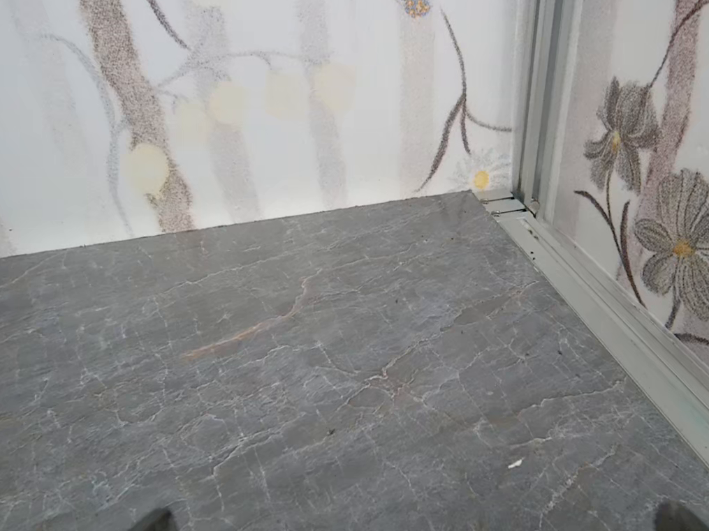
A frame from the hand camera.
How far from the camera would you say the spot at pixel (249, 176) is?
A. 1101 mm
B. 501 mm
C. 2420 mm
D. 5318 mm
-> B
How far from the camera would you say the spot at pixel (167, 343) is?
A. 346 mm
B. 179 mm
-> A
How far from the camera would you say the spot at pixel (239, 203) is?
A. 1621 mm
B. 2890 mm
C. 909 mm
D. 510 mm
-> D
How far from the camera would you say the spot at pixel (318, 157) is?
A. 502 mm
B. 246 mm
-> A
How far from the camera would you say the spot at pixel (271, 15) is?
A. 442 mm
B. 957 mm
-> A
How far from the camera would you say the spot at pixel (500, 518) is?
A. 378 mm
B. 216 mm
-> B
